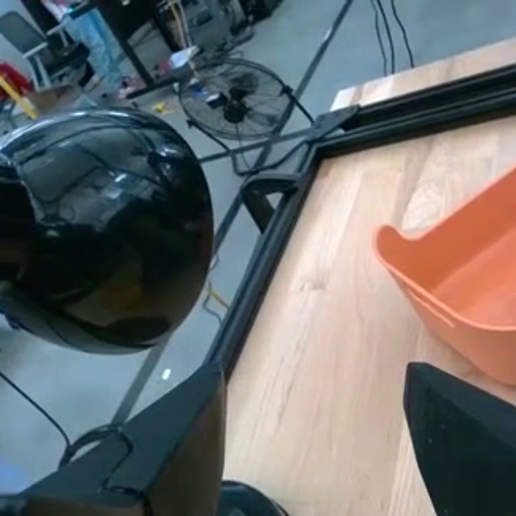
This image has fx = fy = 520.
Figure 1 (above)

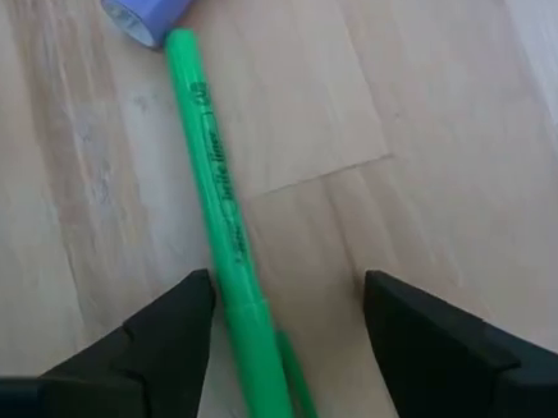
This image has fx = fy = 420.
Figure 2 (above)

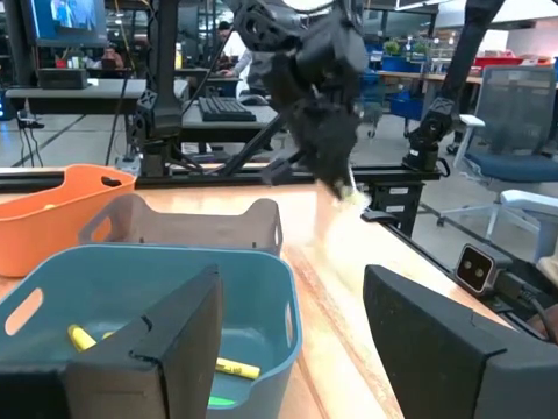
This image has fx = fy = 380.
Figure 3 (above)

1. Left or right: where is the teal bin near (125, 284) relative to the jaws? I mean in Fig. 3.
Left
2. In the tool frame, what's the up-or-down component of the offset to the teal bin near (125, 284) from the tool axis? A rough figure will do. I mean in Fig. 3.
12 centimetres down
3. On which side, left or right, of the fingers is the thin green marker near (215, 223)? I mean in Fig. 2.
Left
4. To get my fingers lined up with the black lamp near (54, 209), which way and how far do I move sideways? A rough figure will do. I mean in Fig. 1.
10 centimetres to the left
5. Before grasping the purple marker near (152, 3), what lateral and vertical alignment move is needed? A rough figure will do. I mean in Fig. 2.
3 centimetres to the left, 7 centimetres up
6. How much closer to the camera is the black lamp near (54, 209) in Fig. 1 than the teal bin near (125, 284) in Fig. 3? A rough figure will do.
13 centimetres
